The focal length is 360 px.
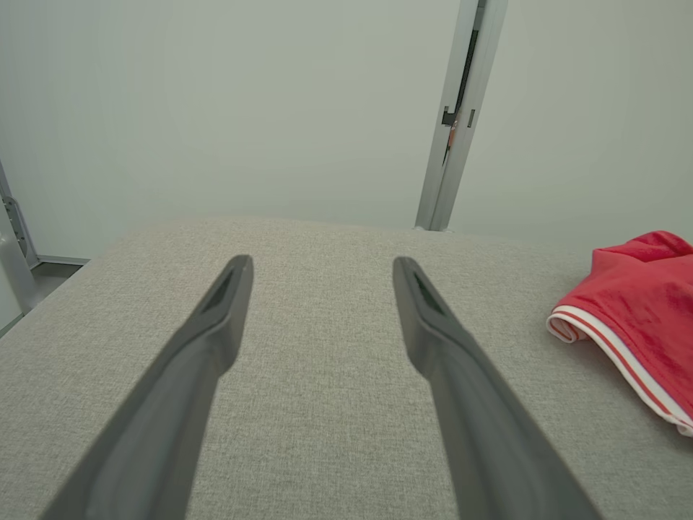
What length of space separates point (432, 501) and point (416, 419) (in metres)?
0.05

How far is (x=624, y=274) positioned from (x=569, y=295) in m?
0.04

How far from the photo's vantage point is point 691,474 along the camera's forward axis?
8.97 inches

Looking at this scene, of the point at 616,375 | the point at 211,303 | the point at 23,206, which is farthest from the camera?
the point at 23,206

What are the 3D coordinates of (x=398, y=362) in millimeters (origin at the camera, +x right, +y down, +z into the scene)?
(39, 78, 275)

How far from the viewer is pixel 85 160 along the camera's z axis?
0.72m

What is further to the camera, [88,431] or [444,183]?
[444,183]

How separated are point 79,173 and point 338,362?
2.638ft

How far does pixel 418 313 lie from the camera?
0.281 ft

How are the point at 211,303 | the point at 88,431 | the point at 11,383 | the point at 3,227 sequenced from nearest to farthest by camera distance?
1. the point at 211,303
2. the point at 88,431
3. the point at 11,383
4. the point at 3,227

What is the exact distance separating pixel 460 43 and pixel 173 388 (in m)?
0.76

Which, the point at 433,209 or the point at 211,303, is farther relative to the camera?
the point at 433,209

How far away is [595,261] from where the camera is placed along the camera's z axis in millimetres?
364

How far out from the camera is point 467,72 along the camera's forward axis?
2.237 feet

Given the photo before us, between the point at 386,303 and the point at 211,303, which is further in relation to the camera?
the point at 386,303

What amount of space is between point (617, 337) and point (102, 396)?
373 millimetres

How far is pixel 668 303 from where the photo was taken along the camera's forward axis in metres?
0.28

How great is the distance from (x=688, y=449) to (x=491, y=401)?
282 millimetres

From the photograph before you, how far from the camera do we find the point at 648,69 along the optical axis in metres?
0.68

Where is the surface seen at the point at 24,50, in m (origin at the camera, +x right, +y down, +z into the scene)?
(-0.635, -0.416, 0.602)

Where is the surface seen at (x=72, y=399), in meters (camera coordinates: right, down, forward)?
(-0.185, 0.095, 0.220)

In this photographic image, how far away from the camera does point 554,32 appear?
644 mm

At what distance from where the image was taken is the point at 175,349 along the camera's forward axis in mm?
70
